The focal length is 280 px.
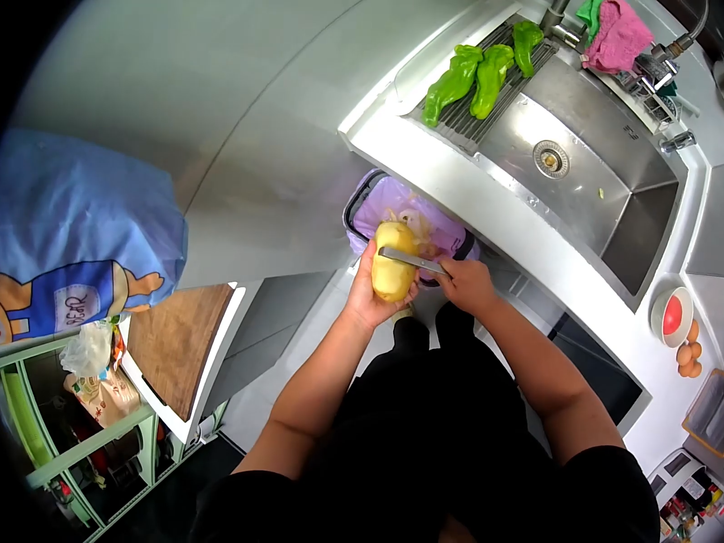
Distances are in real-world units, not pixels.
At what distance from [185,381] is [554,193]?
104.2 centimetres

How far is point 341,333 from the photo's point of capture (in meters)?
0.370

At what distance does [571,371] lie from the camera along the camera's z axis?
0.261m

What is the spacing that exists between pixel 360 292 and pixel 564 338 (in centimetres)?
105.9

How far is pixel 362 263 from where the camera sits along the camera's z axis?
0.390 meters

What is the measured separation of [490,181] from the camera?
40.5 centimetres

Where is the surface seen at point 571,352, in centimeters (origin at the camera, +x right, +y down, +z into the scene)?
(87.0, 34.0, 89.0)

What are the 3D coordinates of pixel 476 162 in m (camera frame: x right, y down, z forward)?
(0.185, -0.185, 0.411)

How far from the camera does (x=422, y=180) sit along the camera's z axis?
0.431 metres

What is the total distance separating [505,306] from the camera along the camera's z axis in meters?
0.356

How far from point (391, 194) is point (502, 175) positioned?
26.7 cm

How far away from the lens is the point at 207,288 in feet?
1.612

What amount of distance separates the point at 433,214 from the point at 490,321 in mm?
287

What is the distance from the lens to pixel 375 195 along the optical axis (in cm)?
60.5

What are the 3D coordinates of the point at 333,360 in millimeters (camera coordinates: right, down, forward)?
(-39, 115, 352)

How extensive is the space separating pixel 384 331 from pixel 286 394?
3.044 ft

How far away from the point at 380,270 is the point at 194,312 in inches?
16.32

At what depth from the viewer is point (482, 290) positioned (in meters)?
0.368
